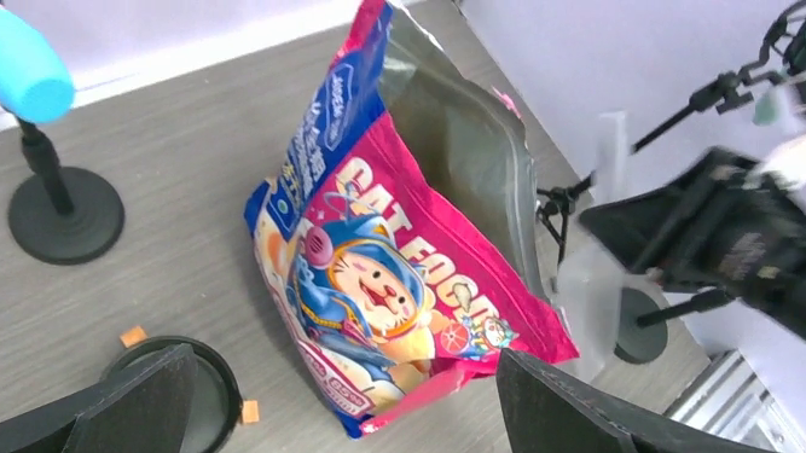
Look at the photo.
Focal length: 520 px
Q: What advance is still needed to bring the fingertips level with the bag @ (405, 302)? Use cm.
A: About 16.4 centimeters
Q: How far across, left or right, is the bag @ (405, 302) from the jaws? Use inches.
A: Right by 1.7 inches
